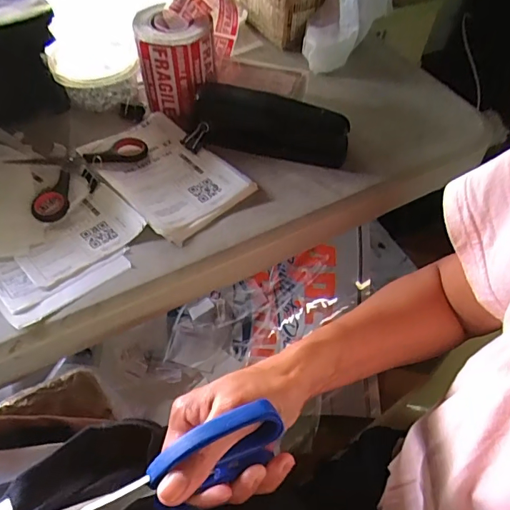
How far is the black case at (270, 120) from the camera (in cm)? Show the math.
Edge pixels: (193, 108), (348, 142)
Actual size across the view ≈ 15.7 cm
Size in pixels = √((348 - 193)² + (142 - 108)²) = 159 px
Focal length ≈ 450 px
Depth = focal length × actual size / size in pixels = 450 × 15.7 / 159 = 44.4 cm
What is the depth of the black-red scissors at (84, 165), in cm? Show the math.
Edge pixels: (11, 164), (140, 139)
Actual size across the view ≈ 12.5 cm
Size in pixels = √((140 - 11)² + (164 - 139)²) = 131 px
Depth = focal length × actual size / size in pixels = 450 × 12.5 / 131 = 42.9 cm
